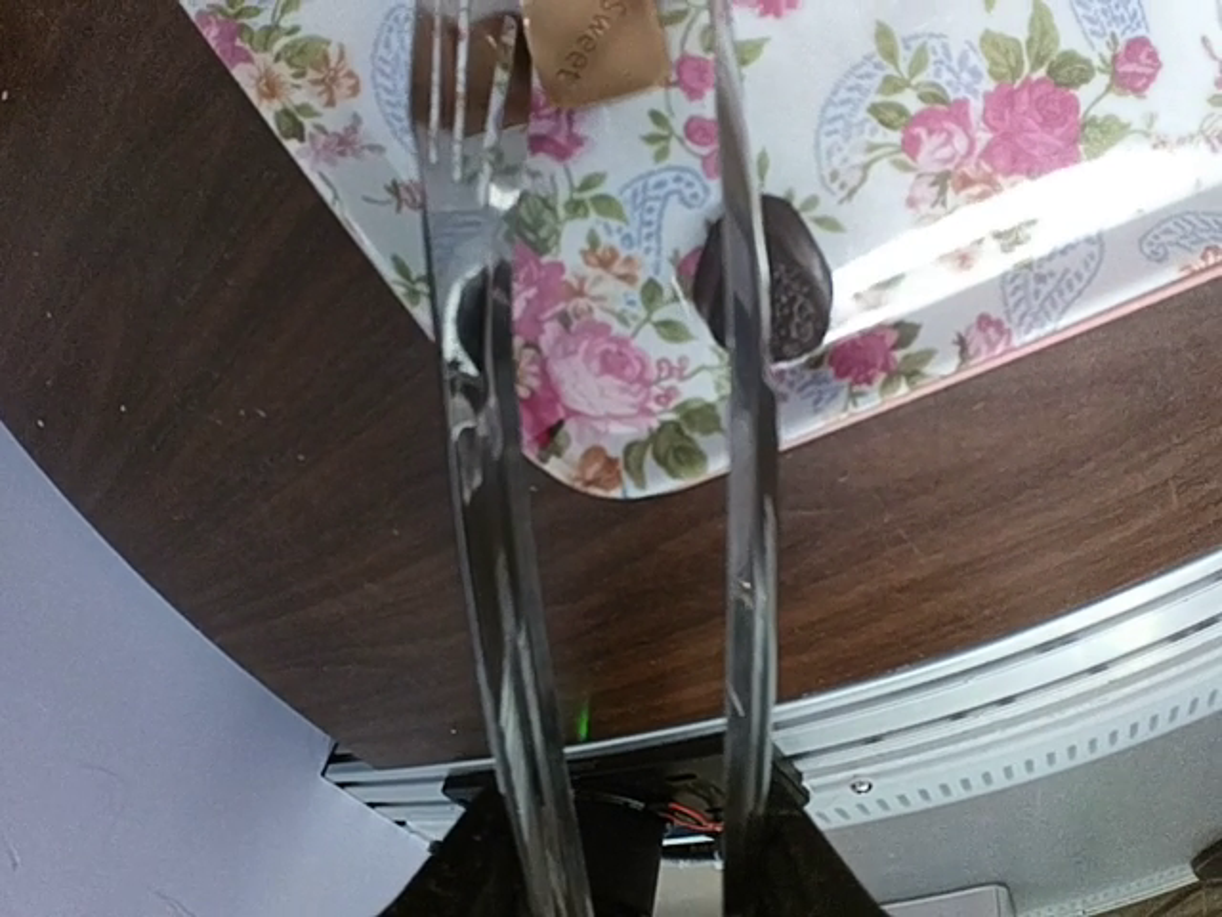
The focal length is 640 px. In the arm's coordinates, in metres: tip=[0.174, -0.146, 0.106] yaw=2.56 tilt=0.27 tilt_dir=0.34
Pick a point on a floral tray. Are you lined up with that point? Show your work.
Floral tray: pixel (999, 167)
Where the gripper would land: (689, 498)
Gap right in the picture ≈ 0.062 m
Gap up in the picture ≈ 0.085 m
Picture right, in the arm's axes = (cos(yaw), sin(yaw)) = (cos(2.56), sin(2.56)) = (-0.836, 0.549)
Picture up, in the arm's axes = (-sin(yaw), cos(yaw)) = (-0.549, -0.836)
Move = gap right · picture right + gap up · picture up = 0.062 · (-0.836, 0.549) + 0.085 · (-0.549, -0.836) = (-0.098, -0.037) m
Goal = tip + move = (0.174, -0.146) + (-0.098, -0.037) = (0.076, -0.183) m
Distance to move = √((-0.098)² + (-0.037)²) = 0.105 m
Lined up (within 0.02 m)? 0.105 ≥ 0.02, so no
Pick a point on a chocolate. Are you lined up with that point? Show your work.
Chocolate: pixel (799, 272)
Where the gripper would land: (689, 498)
Gap right in the picture ≈ 0.020 m
Gap up in the picture ≈ 0.060 m
Picture right, in the arm's axes = (cos(yaw), sin(yaw)) = (cos(2.56), sin(2.56)) = (-0.836, 0.549)
Picture up, in the arm's axes = (-sin(yaw), cos(yaw)) = (-0.549, -0.836)
Move = gap right · picture right + gap up · picture up = 0.020 · (-0.836, 0.549) + 0.060 · (-0.549, -0.836) = (-0.050, -0.039) m
Goal = tip + move = (0.174, -0.146) + (-0.050, -0.039) = (0.124, -0.185) m
Distance to move = √((-0.050)² + (-0.039)²) = 0.063 m
Lined up (within 0.02 m)? 0.063 ≥ 0.02, so no
